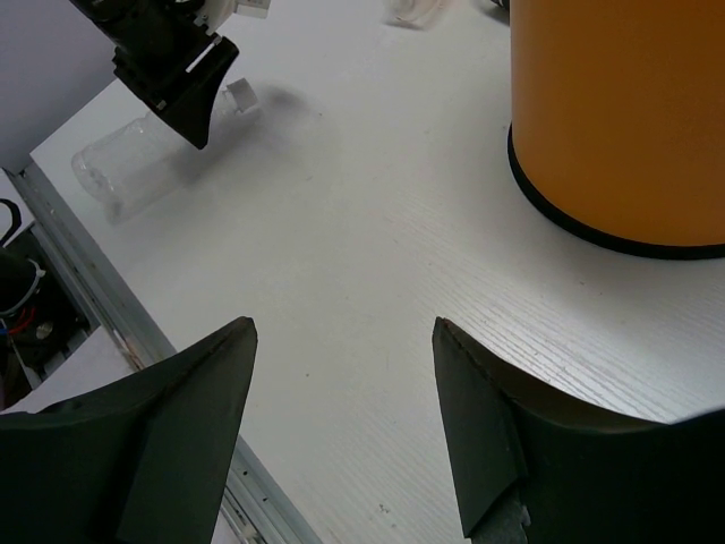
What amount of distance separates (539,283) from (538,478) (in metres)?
0.278

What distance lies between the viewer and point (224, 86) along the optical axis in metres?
0.570

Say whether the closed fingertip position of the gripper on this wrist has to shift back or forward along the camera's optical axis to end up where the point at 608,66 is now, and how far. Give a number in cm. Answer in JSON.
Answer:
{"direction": "forward", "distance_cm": 6.0}

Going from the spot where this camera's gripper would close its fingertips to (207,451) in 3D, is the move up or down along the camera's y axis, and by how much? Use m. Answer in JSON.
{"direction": "down", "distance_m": 0.024}

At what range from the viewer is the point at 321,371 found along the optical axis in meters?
0.341

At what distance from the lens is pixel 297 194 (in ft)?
1.434

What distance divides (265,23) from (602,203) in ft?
1.746

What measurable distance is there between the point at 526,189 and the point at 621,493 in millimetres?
333

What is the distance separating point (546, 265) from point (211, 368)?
280mm

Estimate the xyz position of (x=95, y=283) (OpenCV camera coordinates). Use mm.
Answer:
(-286, 6, 471)

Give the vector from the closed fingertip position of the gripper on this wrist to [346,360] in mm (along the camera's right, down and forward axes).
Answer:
(-6, 46, 189)

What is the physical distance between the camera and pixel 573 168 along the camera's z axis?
281 mm

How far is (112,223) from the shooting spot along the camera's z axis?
0.510 m

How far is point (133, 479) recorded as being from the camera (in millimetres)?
70

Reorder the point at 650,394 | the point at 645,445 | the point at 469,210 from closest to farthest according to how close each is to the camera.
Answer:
the point at 645,445 < the point at 650,394 < the point at 469,210

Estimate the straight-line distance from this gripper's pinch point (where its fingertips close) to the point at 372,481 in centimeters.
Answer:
18.5

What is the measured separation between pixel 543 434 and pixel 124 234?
0.528 metres

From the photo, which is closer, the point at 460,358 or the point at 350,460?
the point at 460,358

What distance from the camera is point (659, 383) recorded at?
26.7cm

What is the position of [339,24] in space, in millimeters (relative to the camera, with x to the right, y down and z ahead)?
(-30, -320, 554)

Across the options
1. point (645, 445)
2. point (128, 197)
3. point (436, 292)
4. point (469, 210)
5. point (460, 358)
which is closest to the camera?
point (645, 445)

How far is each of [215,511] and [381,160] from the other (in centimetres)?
36.1

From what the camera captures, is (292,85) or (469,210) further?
(292,85)

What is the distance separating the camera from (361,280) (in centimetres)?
36.8

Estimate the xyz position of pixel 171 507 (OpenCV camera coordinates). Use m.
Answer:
(-0.037, 0.044, 0.085)

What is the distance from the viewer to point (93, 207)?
21.13 inches

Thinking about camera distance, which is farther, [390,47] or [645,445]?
[390,47]
